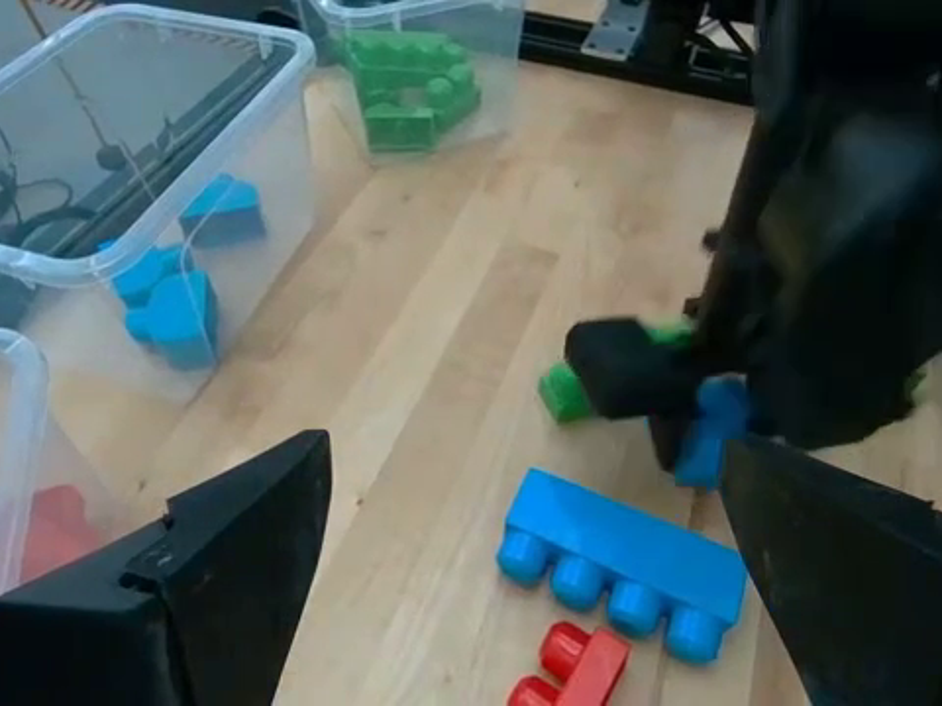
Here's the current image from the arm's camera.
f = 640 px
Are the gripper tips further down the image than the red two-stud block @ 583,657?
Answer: No
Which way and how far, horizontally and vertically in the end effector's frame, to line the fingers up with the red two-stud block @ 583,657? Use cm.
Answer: 5 centimetres right, then 19 centimetres down
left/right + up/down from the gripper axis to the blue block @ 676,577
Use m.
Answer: 0.10 metres right, then 0.17 metres down
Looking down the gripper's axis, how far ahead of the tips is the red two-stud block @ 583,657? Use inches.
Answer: Approximately 6 inches
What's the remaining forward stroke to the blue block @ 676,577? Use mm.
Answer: Approximately 180 millimetres
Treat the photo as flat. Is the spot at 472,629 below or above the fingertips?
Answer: Below
